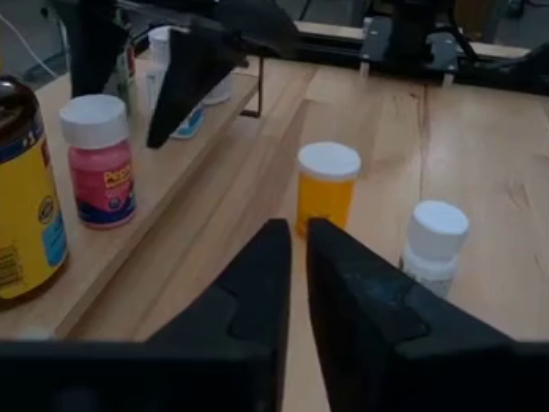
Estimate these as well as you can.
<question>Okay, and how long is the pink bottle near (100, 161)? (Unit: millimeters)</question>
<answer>83 millimeters.</answer>
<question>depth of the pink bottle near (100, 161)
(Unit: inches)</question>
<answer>11.8 inches.</answer>
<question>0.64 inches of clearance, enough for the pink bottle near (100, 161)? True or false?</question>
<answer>False.</answer>
